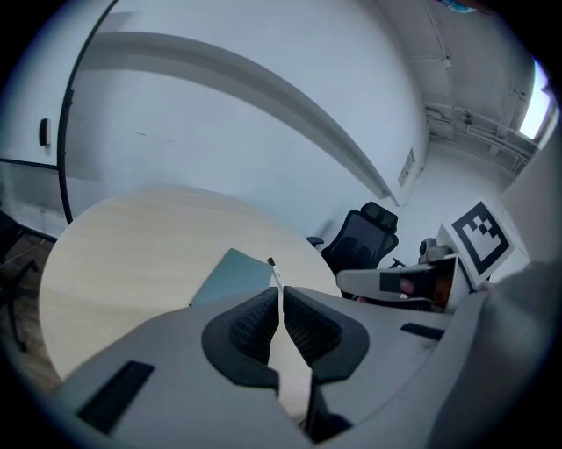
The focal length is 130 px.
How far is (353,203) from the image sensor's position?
155.0 centimetres

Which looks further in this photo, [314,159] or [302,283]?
[314,159]

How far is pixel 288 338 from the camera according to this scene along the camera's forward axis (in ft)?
0.837

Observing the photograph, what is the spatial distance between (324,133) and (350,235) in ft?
3.178

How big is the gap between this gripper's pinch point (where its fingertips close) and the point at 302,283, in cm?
37.1

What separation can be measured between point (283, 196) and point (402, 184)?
7.200 ft

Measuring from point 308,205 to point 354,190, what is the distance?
0.675m

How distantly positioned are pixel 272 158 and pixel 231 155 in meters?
0.279

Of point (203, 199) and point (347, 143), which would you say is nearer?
point (203, 199)

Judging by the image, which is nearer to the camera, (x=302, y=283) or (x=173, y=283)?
(x=173, y=283)

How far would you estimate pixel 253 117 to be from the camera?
0.669 meters

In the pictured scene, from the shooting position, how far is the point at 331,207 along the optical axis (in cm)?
140.0

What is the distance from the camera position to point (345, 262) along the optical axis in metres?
1.212

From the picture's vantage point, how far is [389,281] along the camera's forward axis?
102mm

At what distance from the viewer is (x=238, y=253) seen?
0.433 metres

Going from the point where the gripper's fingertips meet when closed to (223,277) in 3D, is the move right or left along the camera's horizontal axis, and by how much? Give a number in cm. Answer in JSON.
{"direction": "left", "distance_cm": 16.3}

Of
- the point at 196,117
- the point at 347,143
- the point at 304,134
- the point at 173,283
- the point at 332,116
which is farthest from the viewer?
the point at 347,143

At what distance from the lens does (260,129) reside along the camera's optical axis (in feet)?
2.386

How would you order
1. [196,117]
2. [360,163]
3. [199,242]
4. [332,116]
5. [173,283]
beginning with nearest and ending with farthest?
[173,283], [199,242], [196,117], [332,116], [360,163]

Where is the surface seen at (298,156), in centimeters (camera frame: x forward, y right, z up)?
(93.4, 12.4, 50.3)

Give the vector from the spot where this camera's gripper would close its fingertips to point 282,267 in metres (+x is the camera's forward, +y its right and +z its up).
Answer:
(0.356, -0.006, -0.110)

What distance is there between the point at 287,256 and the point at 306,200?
75.7 centimetres

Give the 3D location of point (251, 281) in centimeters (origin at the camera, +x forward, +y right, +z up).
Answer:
(35.4, -8.5, -16.8)

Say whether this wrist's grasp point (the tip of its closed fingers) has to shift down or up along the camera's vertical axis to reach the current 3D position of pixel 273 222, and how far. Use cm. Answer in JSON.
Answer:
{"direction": "up", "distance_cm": 5.8}

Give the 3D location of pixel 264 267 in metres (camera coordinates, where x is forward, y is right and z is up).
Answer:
(0.426, -0.056, -0.150)

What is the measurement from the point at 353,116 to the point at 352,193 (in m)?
0.866

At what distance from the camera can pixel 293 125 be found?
0.794m
